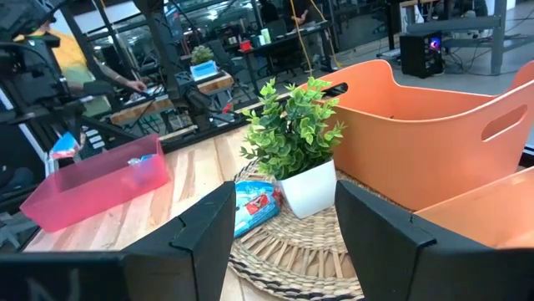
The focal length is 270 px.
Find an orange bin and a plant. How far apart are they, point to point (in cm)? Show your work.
Orange bin: pixel (432, 142), depth ≈ 23.4 cm
Plant: pixel (292, 141), depth ≈ 28.9 cm
Offset in the image plane ≈ 11.7 cm
Depth offset = 28.9 − 23.4 = 5.5 cm
Straight-line distance = √(offset in the image plane² + depth offset²) = √(11.7² + 5.5²) = 12.9 cm
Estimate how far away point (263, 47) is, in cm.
382.5
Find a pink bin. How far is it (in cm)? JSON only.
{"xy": [97, 183], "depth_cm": 50.6}
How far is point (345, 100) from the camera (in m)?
0.486
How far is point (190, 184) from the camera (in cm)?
52.8
